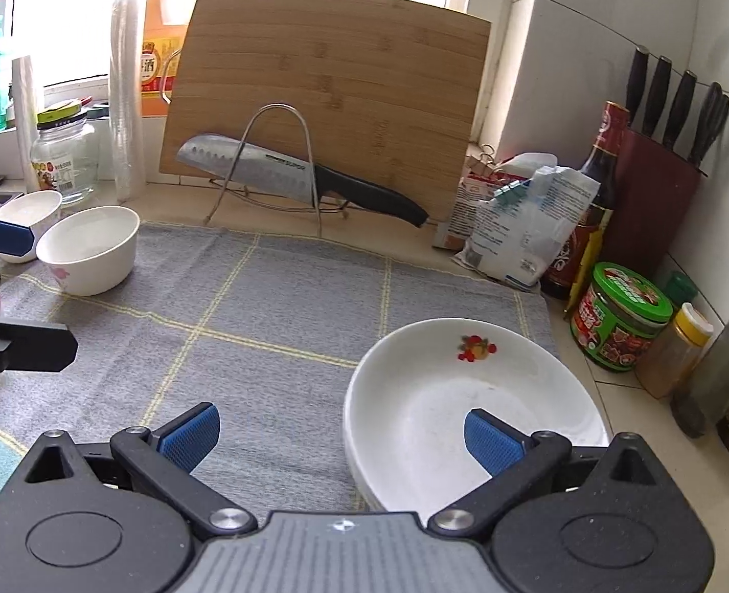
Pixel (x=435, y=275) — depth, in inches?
16.1 in
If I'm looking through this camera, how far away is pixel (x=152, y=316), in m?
0.284 m
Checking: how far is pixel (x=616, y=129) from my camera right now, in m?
0.315 m
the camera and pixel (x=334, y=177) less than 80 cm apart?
yes
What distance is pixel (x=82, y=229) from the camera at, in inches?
12.2 in
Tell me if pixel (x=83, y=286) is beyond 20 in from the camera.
no
